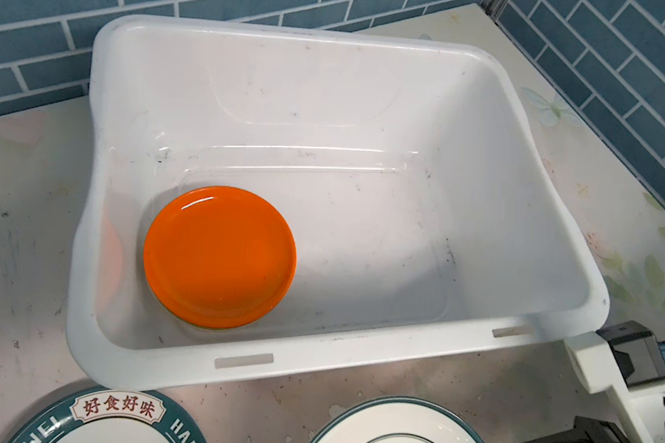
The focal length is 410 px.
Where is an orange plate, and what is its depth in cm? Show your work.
Position in the image: (218, 244)
Edge pixels: (143, 257), (295, 257)
Size in pixels = 295 − 143 = 152 px
True size ≈ 15.0 cm
Distance = focal length × true size / size in pixels = 410 × 15.0 / 152 = 40.5 cm
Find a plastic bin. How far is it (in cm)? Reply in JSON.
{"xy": [375, 133], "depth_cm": 53.4}
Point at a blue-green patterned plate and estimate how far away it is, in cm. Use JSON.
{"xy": [129, 433], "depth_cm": 35.5}
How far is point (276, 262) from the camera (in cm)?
42.7
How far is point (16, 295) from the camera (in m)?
0.392
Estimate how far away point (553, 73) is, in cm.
78.5
